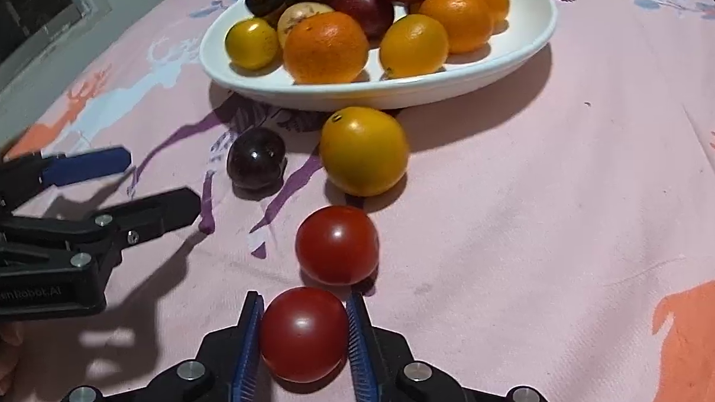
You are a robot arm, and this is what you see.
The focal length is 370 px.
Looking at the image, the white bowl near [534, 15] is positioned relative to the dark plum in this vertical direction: up.
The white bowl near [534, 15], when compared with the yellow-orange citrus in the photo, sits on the right.
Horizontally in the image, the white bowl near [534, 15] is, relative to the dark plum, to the right.
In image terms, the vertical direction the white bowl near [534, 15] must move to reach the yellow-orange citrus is down.
